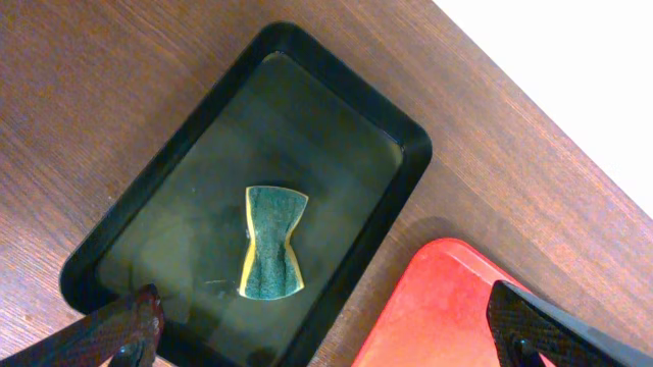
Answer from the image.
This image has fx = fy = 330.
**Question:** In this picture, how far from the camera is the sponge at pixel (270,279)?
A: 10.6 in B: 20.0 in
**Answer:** A

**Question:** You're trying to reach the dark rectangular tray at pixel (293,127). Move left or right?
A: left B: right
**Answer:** A

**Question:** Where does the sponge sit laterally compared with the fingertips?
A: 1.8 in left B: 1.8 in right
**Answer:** A

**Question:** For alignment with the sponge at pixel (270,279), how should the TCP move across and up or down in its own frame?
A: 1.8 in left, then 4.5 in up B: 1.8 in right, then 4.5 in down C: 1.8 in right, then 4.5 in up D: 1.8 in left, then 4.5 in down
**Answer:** D

